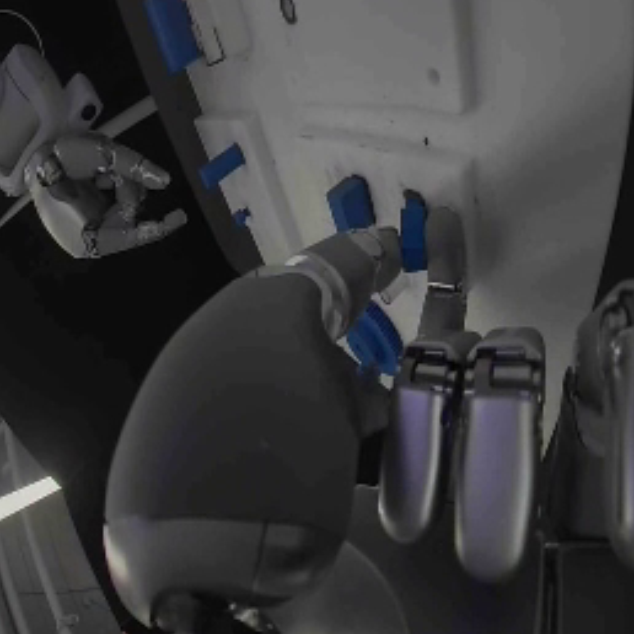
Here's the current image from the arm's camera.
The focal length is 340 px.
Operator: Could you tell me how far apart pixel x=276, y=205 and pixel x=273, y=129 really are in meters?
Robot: 0.058
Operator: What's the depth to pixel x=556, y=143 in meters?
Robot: 0.078
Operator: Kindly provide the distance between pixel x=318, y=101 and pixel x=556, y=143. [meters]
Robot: 0.113
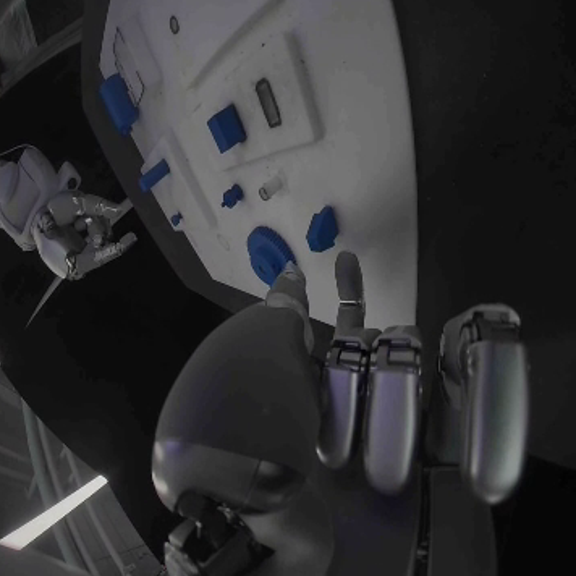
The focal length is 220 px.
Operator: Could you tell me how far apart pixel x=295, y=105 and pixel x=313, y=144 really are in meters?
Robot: 0.025
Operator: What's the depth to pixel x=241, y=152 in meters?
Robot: 0.159
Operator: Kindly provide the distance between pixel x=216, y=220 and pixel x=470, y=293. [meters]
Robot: 0.276
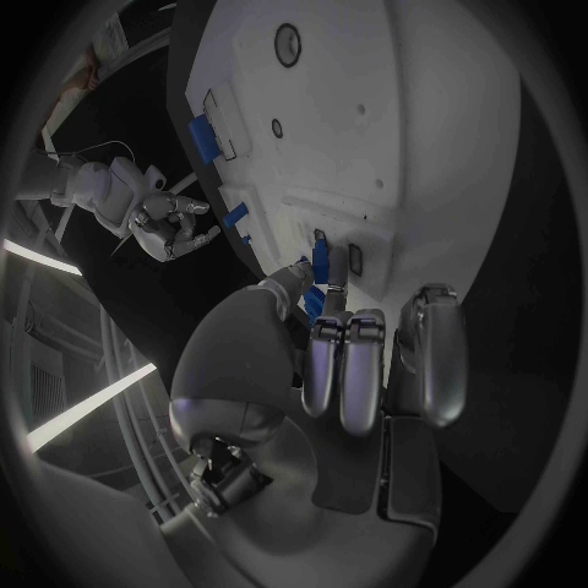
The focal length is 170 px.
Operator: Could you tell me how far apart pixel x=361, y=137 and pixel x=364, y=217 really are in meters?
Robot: 0.046
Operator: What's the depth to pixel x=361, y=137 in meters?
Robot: 0.064
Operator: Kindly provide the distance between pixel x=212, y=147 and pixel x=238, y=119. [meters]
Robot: 0.092
